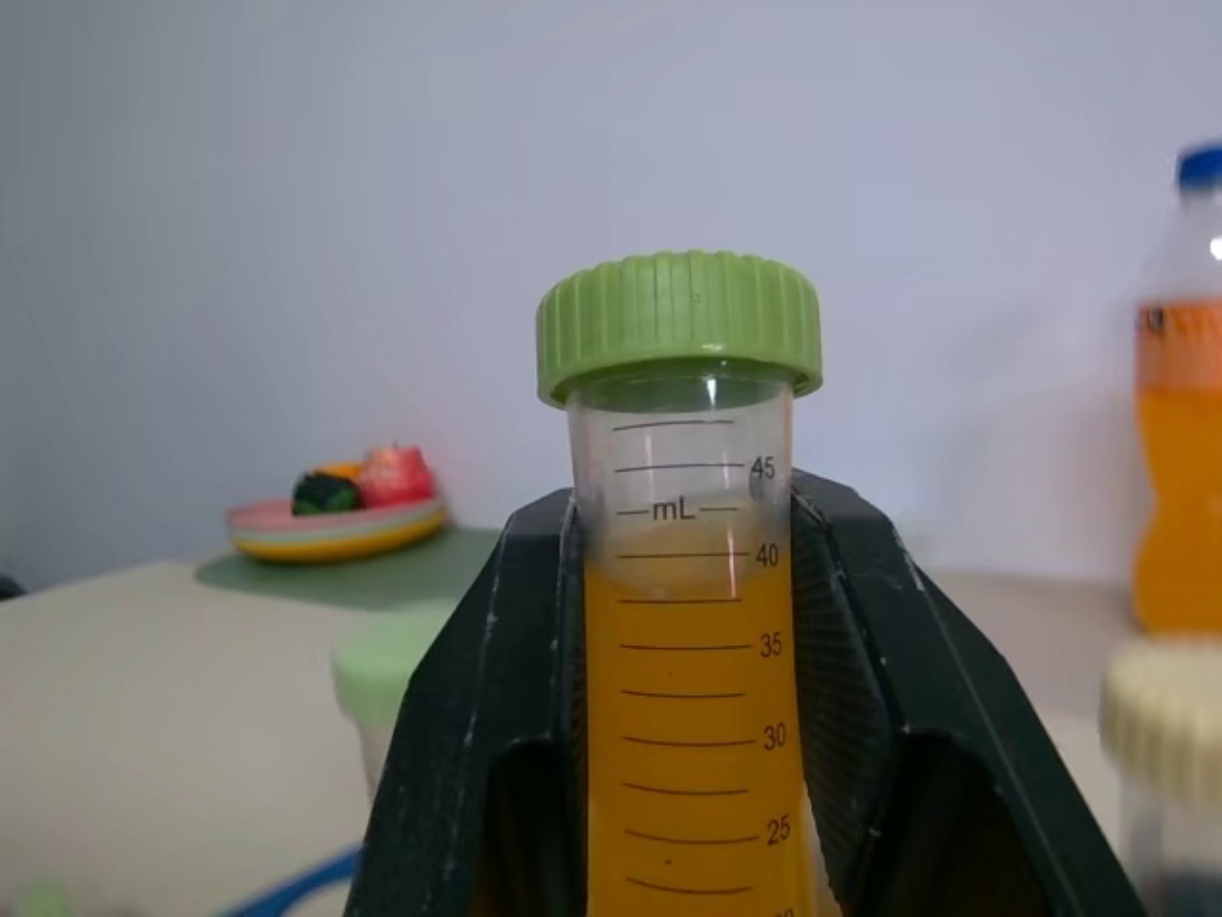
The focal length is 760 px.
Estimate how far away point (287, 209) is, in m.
0.801
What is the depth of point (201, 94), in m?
0.831
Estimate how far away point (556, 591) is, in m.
0.073
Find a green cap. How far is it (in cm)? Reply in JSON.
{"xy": [669, 304], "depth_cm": 7.7}
